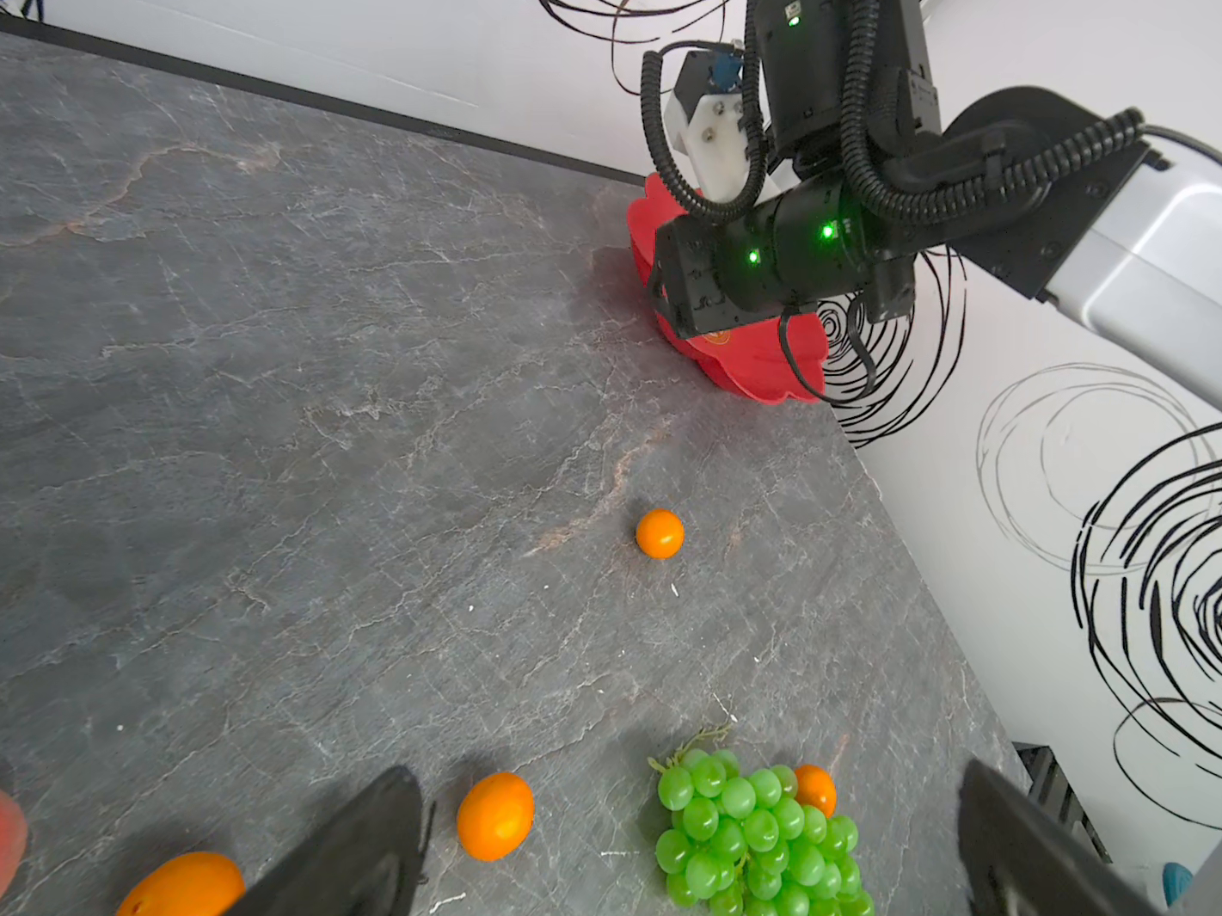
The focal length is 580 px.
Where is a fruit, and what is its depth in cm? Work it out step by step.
Position in the image: (494, 813)
Edge pixels: (457, 817), (533, 817)
Span in the image = 533 - 457 = 76 px
Real span ≈ 3.2 cm
Depth = focal length * real span / span in the image = 580 * 3.2 / 76 = 24.4 cm
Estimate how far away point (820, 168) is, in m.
0.279
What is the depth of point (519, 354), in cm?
41.7
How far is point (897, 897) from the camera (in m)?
0.415
